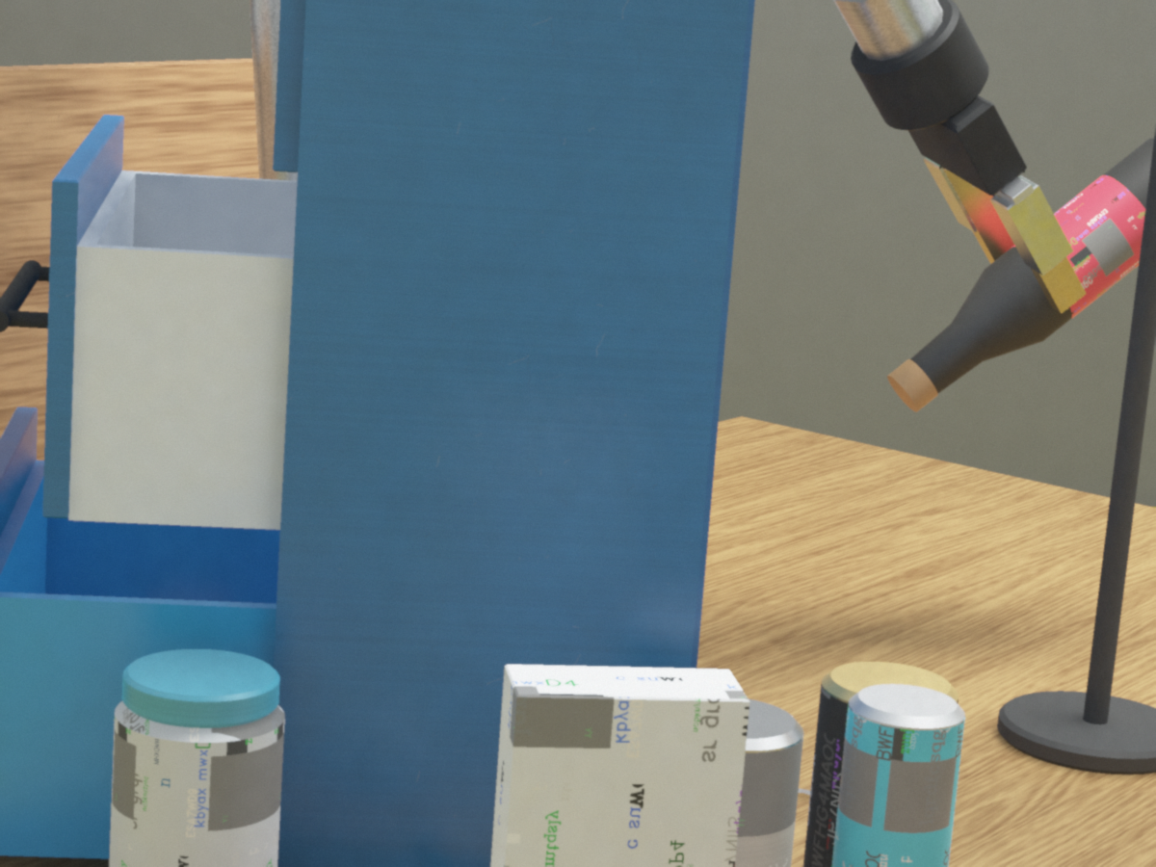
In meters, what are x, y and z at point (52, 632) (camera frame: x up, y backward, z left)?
(-0.095, -1.226, 0.250)

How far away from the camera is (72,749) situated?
48.81 inches

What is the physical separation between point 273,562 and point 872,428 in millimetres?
3360

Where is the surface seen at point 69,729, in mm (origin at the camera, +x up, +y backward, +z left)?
(-142, -1237, 244)

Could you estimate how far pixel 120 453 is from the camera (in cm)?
120.9

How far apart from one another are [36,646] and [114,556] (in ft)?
0.864

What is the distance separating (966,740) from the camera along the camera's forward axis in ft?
5.047

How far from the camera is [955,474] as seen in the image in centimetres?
221.6

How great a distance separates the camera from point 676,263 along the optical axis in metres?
1.201

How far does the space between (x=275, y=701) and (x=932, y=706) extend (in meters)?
0.298

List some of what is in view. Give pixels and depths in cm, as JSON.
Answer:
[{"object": "bottle", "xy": [1017, 294], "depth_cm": 163.7}]

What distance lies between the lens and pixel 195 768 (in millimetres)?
1142

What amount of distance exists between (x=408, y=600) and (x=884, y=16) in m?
0.508

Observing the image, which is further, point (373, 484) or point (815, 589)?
point (815, 589)

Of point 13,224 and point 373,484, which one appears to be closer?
point 373,484

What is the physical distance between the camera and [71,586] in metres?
1.489

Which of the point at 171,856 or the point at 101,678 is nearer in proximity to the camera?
the point at 171,856

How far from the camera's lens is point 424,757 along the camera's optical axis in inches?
49.01
